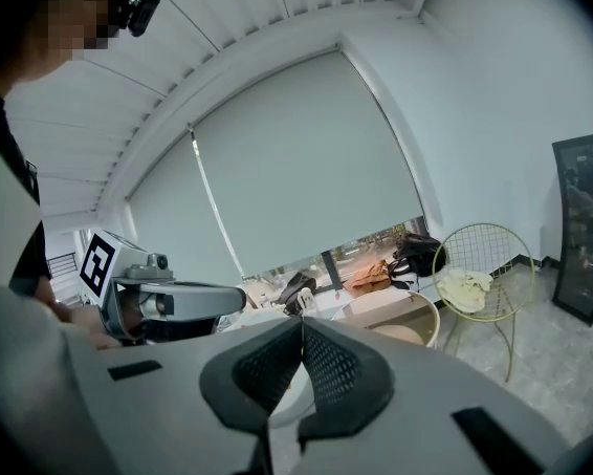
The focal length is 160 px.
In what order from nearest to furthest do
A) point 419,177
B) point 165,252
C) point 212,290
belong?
1. point 212,290
2. point 419,177
3. point 165,252

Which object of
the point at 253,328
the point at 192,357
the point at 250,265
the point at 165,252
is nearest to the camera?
the point at 192,357

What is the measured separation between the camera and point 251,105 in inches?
49.66

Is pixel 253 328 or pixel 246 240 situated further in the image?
pixel 246 240

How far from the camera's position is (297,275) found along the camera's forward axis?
154.9 centimetres

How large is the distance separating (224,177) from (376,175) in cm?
135.4

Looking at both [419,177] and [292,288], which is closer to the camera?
[419,177]

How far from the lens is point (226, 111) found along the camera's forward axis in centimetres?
132.6

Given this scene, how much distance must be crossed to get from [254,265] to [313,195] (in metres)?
0.849

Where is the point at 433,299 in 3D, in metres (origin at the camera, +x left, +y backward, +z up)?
(-1.096, -0.984, -0.499)

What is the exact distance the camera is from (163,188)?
164.4cm

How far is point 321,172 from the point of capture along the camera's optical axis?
1.227 metres

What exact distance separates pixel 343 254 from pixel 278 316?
0.880 m

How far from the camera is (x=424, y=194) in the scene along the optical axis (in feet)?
3.306

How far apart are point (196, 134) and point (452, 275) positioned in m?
2.498

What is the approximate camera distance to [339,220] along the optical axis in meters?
1.253

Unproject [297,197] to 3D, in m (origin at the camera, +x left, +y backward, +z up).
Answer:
(-0.003, -1.304, 0.330)

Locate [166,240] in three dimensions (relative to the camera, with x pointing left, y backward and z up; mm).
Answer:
(1676, -1754, -34)

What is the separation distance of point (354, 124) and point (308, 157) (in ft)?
1.572

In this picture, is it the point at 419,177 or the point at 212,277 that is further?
the point at 212,277

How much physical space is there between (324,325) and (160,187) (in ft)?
8.013

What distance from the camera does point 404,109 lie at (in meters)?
0.818

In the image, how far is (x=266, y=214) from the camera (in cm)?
138.5
